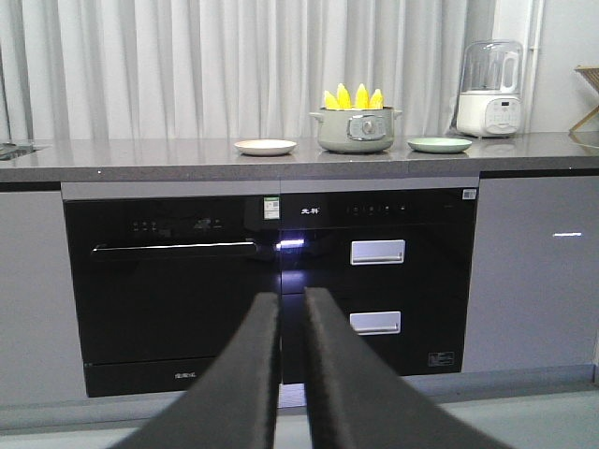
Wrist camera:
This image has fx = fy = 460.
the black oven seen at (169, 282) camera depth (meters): 1.35
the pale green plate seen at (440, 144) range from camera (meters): 1.55
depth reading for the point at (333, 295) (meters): 1.43
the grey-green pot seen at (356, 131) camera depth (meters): 1.38
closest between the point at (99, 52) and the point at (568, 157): point at (568, 157)
